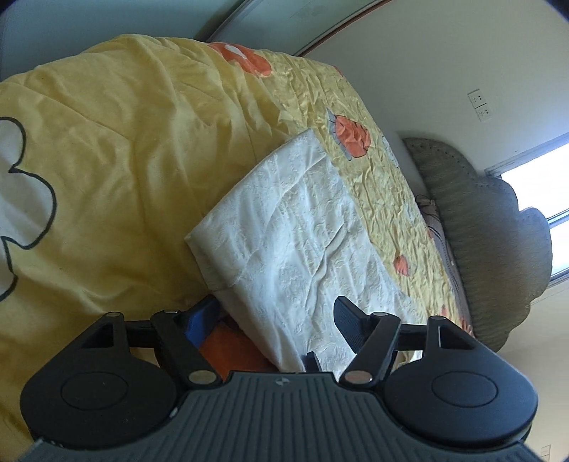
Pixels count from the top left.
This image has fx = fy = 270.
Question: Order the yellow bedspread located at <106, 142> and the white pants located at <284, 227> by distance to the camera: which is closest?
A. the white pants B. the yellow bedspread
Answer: B

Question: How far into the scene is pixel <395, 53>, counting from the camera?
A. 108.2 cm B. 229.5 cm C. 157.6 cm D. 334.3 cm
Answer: A

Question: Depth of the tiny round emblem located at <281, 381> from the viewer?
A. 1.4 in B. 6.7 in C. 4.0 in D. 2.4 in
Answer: D

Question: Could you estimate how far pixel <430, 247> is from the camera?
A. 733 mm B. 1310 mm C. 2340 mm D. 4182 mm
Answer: A

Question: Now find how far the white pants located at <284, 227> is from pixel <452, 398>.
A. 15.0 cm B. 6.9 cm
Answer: A

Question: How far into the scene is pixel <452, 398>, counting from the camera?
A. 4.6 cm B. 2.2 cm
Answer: A

